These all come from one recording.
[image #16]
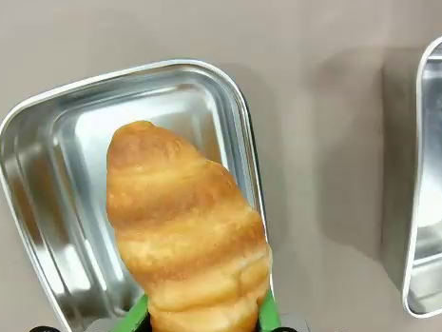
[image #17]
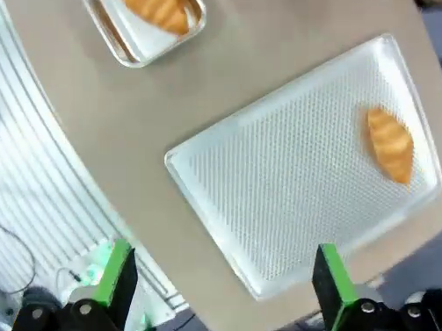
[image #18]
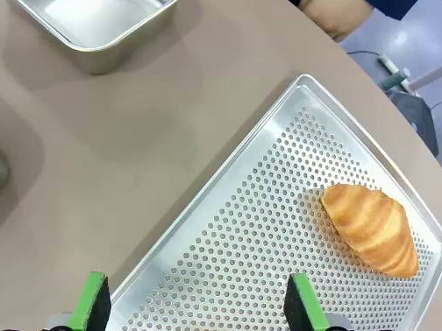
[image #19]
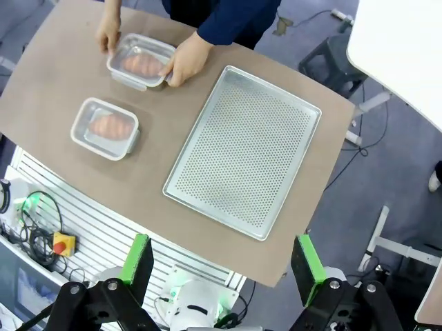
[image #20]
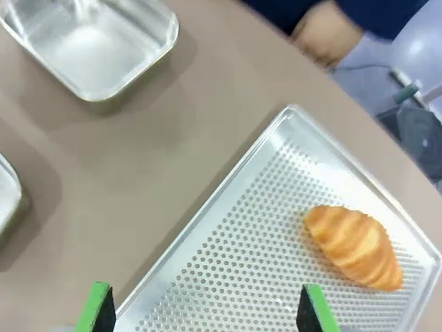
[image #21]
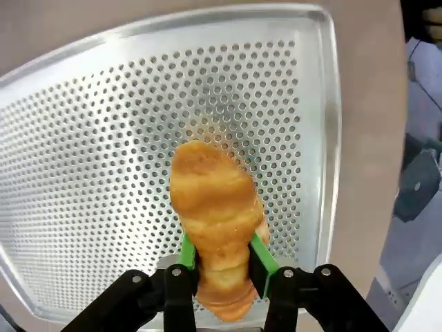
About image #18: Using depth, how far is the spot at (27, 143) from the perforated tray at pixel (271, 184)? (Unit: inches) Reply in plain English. Between the spot at (27, 143) and the perforated tray at pixel (271, 184), the distance is 8.8 inches.
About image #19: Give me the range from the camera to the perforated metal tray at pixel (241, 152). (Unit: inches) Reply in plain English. The range from the camera to the perforated metal tray at pixel (241, 152) is 26.3 inches.
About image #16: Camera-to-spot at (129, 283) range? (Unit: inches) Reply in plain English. The spot at (129, 283) sits 9.2 inches from the camera.
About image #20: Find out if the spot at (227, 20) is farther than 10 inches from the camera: yes
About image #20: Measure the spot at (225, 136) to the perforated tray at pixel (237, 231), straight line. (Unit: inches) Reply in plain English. Straight-line distance, the spot at (225, 136) to the perforated tray at pixel (237, 231): 4.0 inches.
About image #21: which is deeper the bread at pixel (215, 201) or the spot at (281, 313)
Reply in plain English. Given the bread at pixel (215, 201) and the spot at (281, 313), the farther one from the lens is the bread at pixel (215, 201).
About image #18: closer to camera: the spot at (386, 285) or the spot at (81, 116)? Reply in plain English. From the camera's viewpoint, the closer of the spot at (386, 285) and the spot at (81, 116) is the spot at (81, 116).
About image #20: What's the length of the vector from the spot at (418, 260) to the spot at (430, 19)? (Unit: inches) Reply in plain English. The direct distance between the spot at (418, 260) and the spot at (430, 19) works out to 93.4 inches.
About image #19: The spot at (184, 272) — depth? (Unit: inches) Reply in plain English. The distance between the lens and the spot at (184, 272) is 30.5 inches.
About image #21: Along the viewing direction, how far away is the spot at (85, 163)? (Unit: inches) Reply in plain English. The camera is separated from the spot at (85, 163) by 7.2 inches.
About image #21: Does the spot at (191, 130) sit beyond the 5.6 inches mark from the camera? yes
